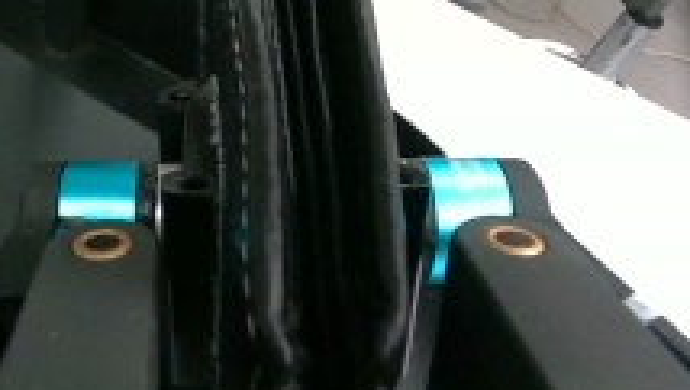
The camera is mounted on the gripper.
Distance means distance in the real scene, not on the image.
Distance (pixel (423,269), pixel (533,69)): 0.19 m
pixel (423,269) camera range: 0.09 m
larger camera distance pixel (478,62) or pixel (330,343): Pixel (478,62)
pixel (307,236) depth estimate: 0.07 m
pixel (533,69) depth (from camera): 0.26 m
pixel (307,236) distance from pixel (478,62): 0.20 m
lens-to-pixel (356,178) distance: 0.07 m
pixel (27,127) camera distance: 0.16 m
